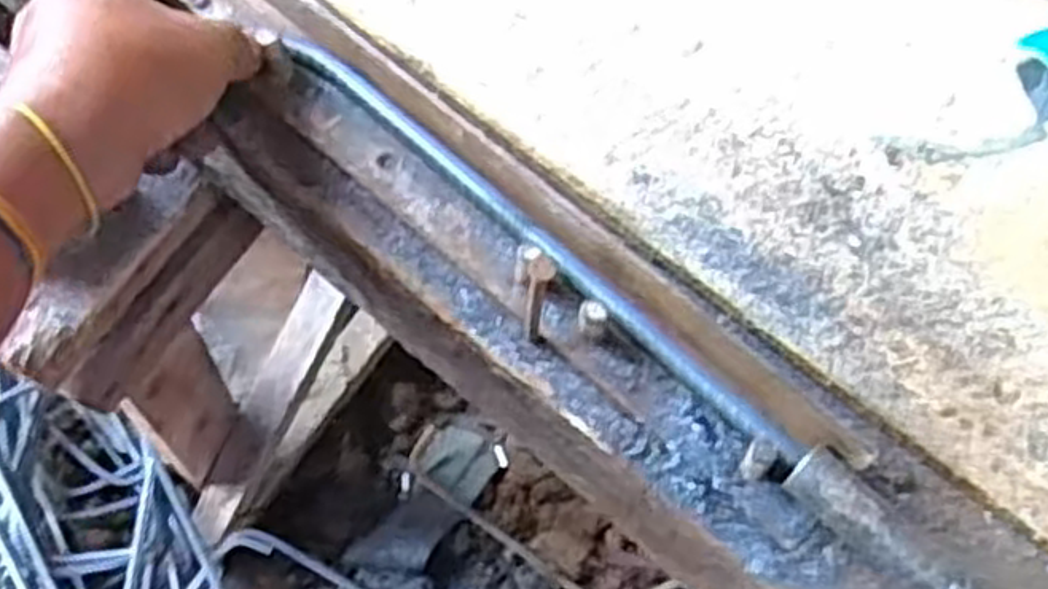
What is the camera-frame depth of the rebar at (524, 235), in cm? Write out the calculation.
Opposite edges: (288, 37), (791, 468)
Physical size parallel to the image plane ≈ 26.6 cm
Size in the image = √((791 − 288)² + (468 − 37)²) = 662 px
Focal length ≈ 1120 px
Distance from the camera = focal length × physical size / size in the image = 1120 × 26.6 / 662 = 45.0 cm
